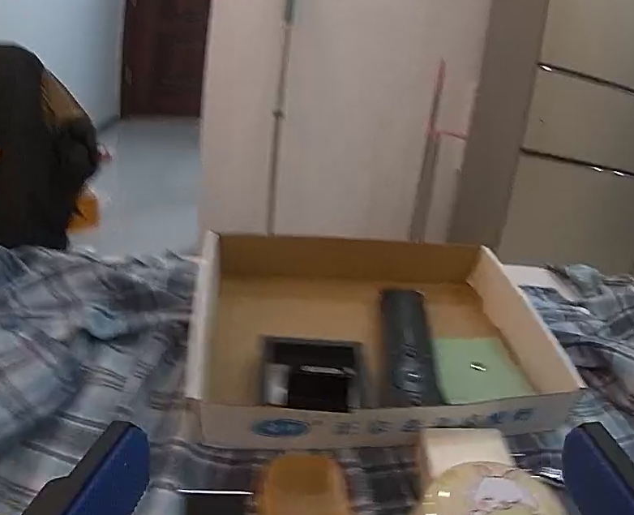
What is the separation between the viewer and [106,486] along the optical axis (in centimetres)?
8.6

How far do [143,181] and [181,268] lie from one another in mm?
2624

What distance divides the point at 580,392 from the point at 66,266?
39.7cm

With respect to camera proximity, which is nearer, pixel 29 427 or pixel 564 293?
pixel 29 427

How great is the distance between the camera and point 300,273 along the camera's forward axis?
422mm

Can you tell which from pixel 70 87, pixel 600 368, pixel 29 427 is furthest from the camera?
pixel 70 87

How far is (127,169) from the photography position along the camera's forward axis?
3008 mm

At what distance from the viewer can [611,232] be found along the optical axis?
1.388 metres

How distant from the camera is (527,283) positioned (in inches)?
19.58

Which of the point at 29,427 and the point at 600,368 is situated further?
the point at 600,368

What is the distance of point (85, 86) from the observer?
331.6cm

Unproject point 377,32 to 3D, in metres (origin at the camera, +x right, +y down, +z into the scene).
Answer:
(0.194, -0.767, 1.570)

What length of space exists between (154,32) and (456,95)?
10.543 feet

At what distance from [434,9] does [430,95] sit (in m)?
0.312

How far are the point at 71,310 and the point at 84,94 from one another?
3608mm

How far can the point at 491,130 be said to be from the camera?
1495 mm

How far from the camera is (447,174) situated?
5.876 feet

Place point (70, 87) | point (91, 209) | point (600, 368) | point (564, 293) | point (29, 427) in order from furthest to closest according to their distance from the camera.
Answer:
point (70, 87) > point (91, 209) > point (564, 293) > point (600, 368) > point (29, 427)

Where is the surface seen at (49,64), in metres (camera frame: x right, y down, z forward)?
(-1.711, -1.230, 2.672)

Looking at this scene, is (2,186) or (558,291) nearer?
(558,291)

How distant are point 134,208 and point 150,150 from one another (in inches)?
42.10

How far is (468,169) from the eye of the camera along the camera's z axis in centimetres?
168.9

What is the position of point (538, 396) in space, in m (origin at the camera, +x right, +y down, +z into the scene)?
(0.134, 0.085, 0.274)
